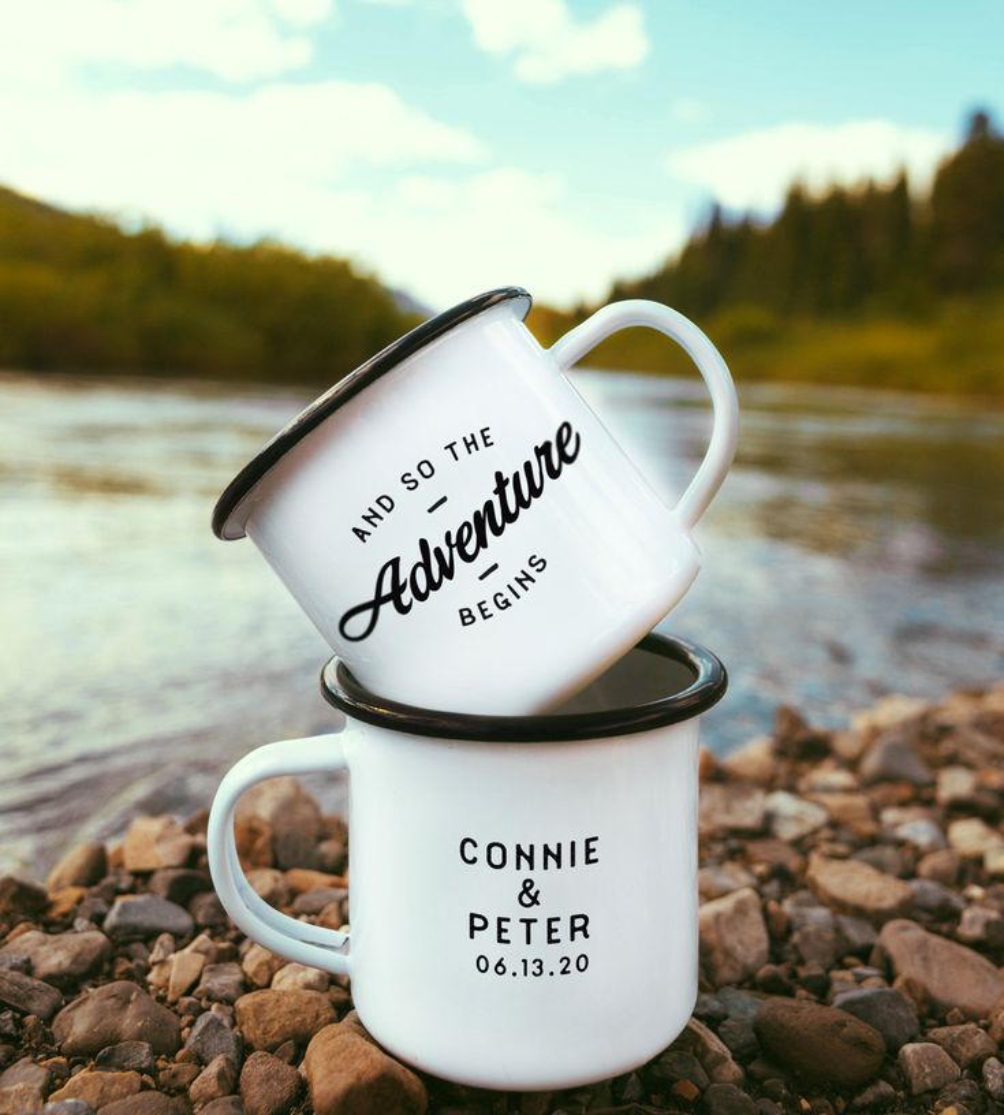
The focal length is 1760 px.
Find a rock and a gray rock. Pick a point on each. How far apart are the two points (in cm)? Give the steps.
Rock: pixel (820, 1043), depth: about 43.5 cm
Gray rock: pixel (115, 1021), depth: about 44.0 cm
Difference in the image plane: about 17.5 cm
Depth difference = 44.0 - 43.5 = 0.5 cm
Straight-line distance = sqrt(difference in the image plane^2 + depth difference^2) = sqrt(17.5^2 + 0.5^2) = 17.5 cm
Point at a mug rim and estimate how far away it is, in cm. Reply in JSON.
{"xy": [542, 722], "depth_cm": 37.0}
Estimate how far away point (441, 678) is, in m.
0.387
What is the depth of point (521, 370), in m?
0.394
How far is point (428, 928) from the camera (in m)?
0.390
